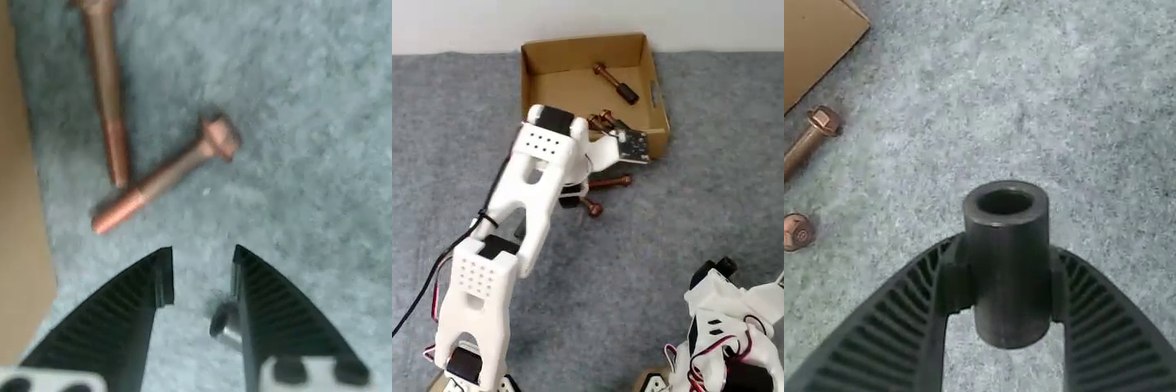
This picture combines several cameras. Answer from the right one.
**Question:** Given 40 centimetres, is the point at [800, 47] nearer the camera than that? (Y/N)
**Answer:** Y

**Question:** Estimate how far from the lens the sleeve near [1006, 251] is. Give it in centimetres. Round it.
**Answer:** About 11 centimetres from the camera.

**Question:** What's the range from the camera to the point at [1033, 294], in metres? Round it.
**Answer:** 0.12 metres.

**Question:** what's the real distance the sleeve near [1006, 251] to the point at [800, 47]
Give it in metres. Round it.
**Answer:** 0.23 metres

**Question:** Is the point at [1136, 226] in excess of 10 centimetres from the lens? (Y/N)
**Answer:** Y

